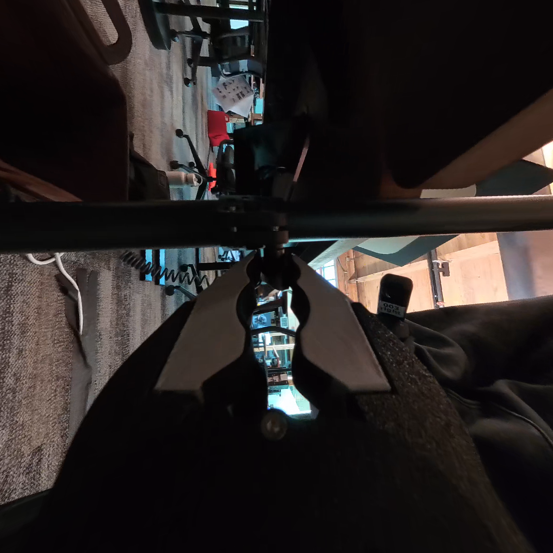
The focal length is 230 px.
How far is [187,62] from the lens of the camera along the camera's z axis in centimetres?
233.7

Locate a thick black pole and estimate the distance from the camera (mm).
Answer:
(419, 218), 139 mm

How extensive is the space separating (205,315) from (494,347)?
425 mm

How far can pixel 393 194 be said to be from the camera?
14.7 centimetres

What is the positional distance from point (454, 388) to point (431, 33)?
1.303 ft

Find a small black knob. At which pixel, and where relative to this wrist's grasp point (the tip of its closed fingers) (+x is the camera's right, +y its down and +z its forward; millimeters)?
[276, 273], offset (0, 13, -23)

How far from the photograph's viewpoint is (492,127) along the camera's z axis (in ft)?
0.287

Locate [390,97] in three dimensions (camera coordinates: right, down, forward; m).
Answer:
(0.063, -0.100, 0.129)

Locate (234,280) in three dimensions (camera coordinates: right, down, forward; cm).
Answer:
(-1.9, 0.2, 10.6)

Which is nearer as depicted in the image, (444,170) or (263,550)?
(263,550)

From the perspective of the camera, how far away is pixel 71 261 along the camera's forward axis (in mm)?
731

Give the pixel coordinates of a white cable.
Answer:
(80,304)

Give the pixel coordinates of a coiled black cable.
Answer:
(162, 272)

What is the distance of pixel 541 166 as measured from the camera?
386 millimetres

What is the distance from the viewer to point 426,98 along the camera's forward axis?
0.354ft

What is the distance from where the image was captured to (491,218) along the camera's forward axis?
0.146 m

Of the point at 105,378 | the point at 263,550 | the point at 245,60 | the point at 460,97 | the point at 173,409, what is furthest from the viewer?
the point at 245,60

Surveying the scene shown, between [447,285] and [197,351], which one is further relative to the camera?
[447,285]

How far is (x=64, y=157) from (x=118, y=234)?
0.606m

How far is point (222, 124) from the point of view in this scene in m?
3.566

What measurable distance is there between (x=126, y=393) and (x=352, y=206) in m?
0.129
